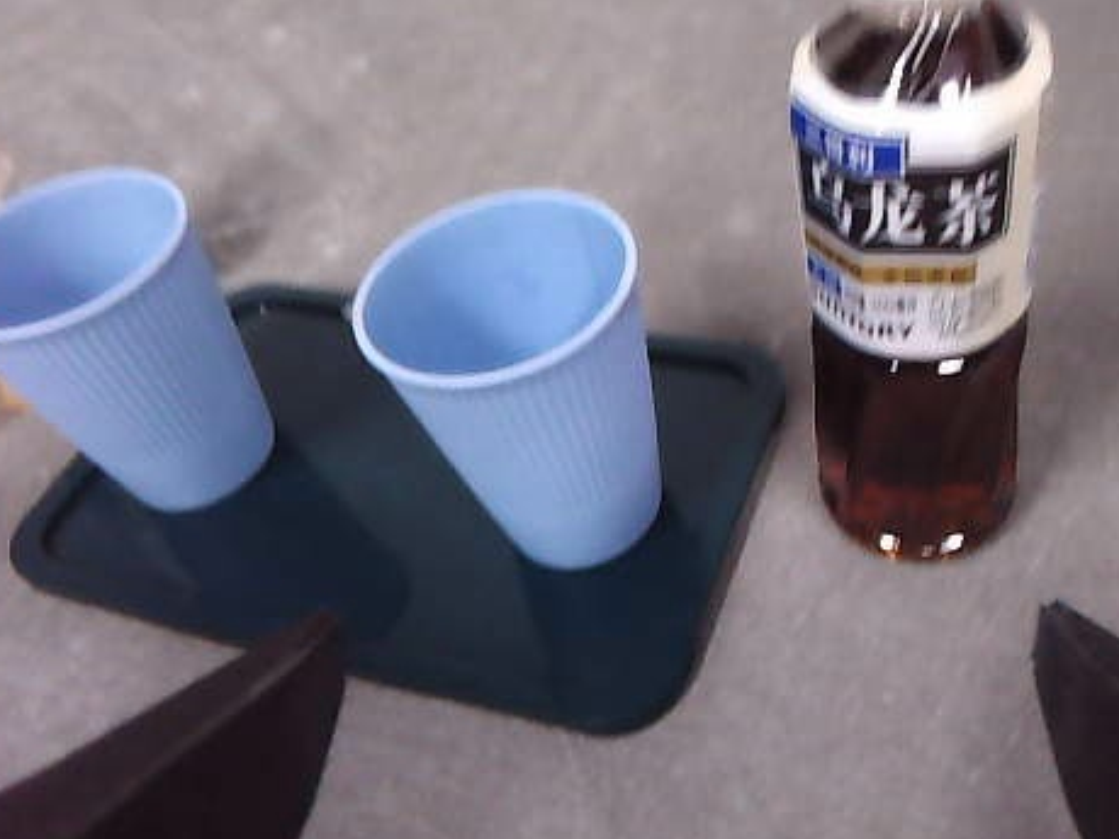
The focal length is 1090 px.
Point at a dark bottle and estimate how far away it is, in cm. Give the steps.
Pixel: (925, 239)
Opposite edges: (798, 198), (1036, 219)
Apparent size = sqrt((1036 - 798)**2 + (219 - 198)**2) = 239 px
Actual size ~ 5.7 cm
Distance = focal length * actual size / apparent size = 1090 * 5.7 / 239 = 26.0 cm
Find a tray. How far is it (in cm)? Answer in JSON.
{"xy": [623, 652], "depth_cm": 34.6}
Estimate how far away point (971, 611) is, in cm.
34.3
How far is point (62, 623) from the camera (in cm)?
39.4
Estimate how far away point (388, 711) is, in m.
0.350
